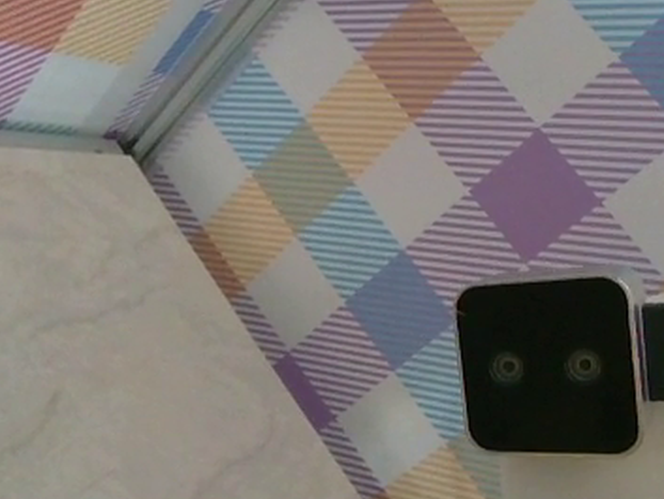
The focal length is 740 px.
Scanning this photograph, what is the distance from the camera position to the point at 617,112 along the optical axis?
2.060 feet

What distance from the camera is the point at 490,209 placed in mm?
689

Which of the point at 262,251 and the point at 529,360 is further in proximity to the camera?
the point at 262,251

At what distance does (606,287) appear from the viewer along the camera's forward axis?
0.16m

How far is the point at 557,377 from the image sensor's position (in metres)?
0.17

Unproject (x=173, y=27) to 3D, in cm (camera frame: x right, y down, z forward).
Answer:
(-15.8, -22.3, 76.8)

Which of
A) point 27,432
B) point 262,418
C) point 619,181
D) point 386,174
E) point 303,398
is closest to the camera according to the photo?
point 27,432

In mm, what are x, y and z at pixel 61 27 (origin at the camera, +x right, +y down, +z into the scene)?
(-236, -194, 675)

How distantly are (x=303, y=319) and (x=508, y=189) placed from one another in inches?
10.27

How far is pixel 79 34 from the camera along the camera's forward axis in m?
0.70

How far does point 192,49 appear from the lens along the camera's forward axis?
2.639 ft

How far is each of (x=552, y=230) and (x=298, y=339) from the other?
297 millimetres

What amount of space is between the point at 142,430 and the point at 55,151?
30.5 cm

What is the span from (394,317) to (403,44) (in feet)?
0.88

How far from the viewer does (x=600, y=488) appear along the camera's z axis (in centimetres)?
16.7

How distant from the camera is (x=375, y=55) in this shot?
739mm

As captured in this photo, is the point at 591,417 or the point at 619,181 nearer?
the point at 591,417

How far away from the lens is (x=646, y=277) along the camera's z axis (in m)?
0.62

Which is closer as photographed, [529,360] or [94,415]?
[529,360]

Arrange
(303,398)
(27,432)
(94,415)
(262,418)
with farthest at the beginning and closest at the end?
(303,398), (262,418), (94,415), (27,432)

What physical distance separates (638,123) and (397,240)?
0.25 m

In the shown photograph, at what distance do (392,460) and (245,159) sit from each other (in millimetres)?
359

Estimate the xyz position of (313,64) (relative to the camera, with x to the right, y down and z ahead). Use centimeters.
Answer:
(-1.8, -18.9, 77.4)
